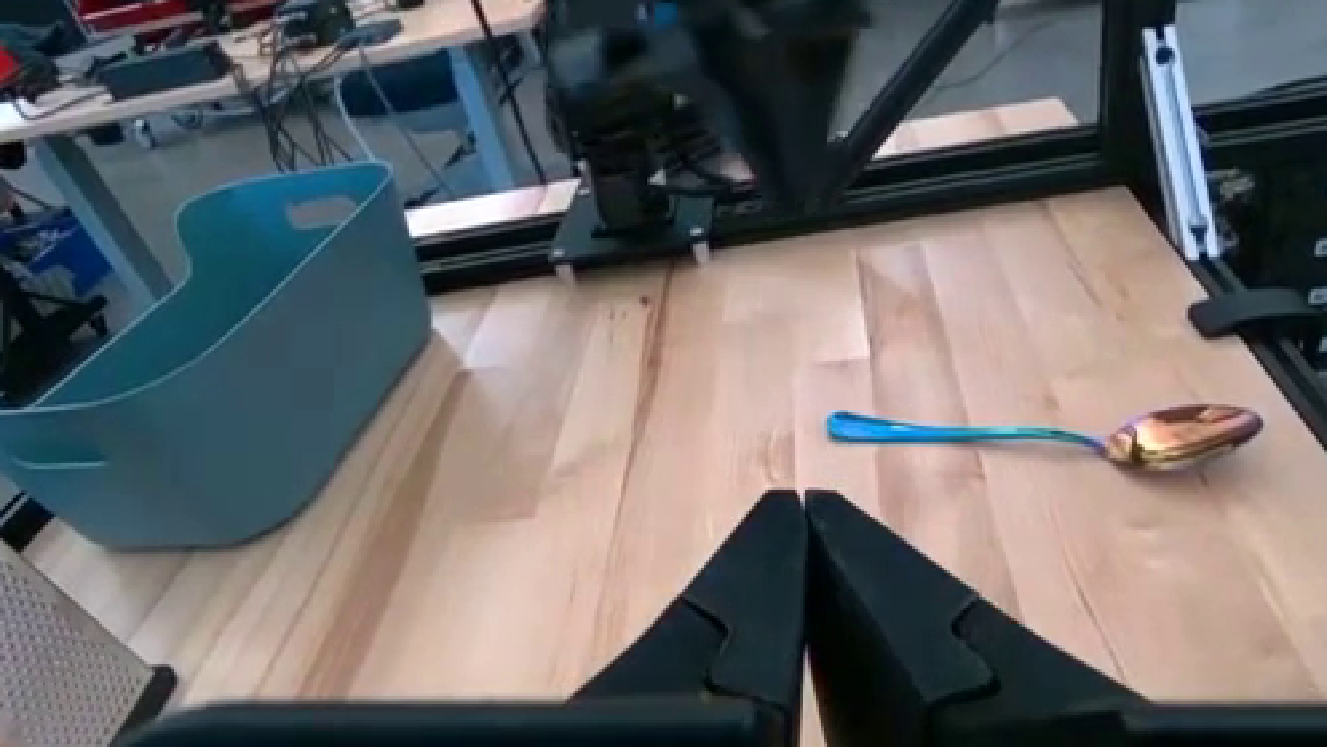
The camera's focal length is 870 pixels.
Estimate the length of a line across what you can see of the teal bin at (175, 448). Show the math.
Physical size ≈ 26.1 cm
Opposite edges: (38, 500), (410, 242)
Size in pixels = sqrt((410 - 38)^2 + (500 - 242)^2) = 453 px
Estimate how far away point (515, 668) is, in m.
0.384
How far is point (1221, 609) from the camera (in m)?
0.339
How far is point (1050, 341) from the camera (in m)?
0.496
